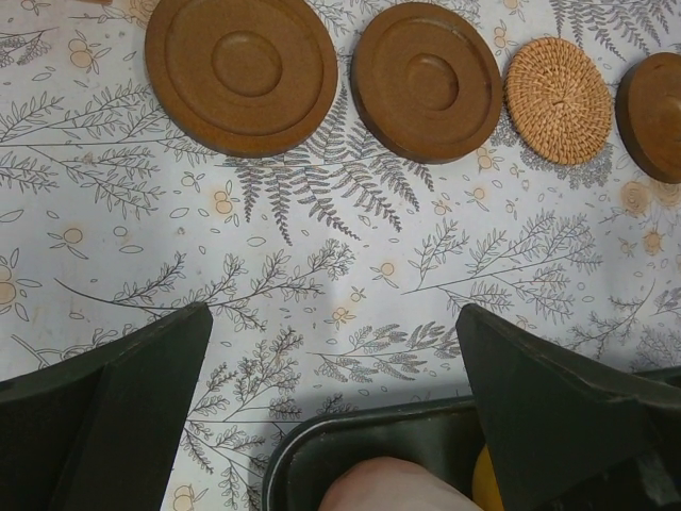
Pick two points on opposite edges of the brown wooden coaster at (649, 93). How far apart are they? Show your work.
Actual span ≈ 9.5 cm
Edge pixels: (648, 58), (648, 174)
Apparent span = 174 − 58 = 116 px
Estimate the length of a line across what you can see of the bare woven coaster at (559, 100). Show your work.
Actual span ≈ 9.7 cm
Edge pixels: (530, 44), (588, 160)
Apparent span = √((588 − 530)² + (160 − 44)²) = 130 px
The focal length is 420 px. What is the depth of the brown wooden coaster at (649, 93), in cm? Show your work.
Depth = focal length × actual span / apparent span = 420 × 9.5 / 116 = 34.4 cm
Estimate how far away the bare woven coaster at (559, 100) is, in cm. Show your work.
Depth = focal length × actual span / apparent span = 420 × 9.7 / 130 = 31.3 cm
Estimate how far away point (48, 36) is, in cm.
21.9
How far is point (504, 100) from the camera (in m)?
0.300
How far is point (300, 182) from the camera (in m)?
0.251
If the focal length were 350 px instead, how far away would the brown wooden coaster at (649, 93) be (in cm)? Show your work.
Depth = focal length × actual span / apparent span = 350 × 9.5 / 116 = 28.7 cm
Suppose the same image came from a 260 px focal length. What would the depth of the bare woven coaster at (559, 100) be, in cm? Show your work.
Depth = focal length × actual span / apparent span = 260 × 9.7 / 130 = 19.4 cm
